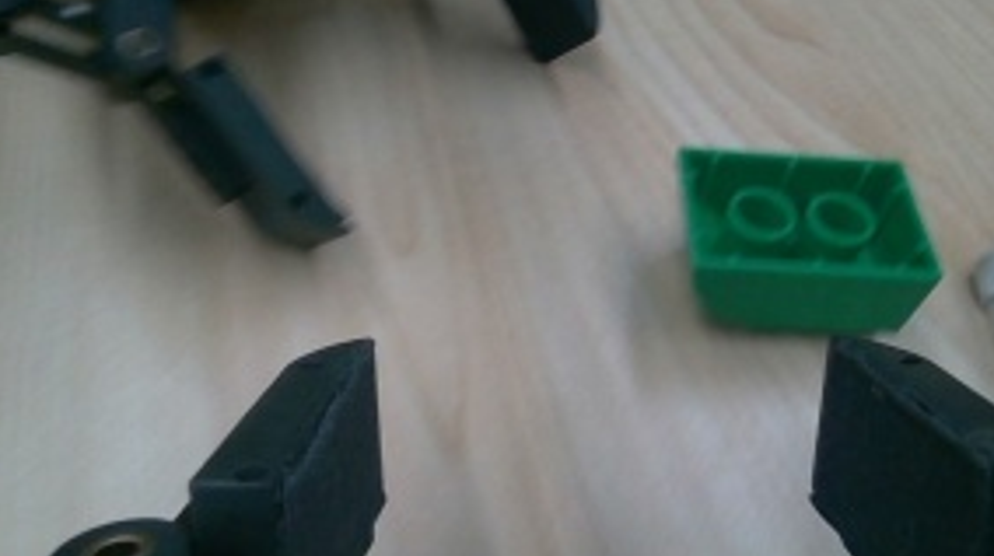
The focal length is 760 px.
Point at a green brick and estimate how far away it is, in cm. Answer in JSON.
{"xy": [810, 260], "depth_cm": 14.8}
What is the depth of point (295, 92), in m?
0.193
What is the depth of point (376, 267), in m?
0.163
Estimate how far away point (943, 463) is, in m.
0.074
